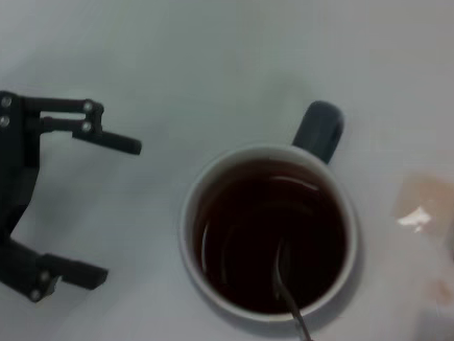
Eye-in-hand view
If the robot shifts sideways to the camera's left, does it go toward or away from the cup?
Away from.
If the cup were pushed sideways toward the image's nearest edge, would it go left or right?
Right.
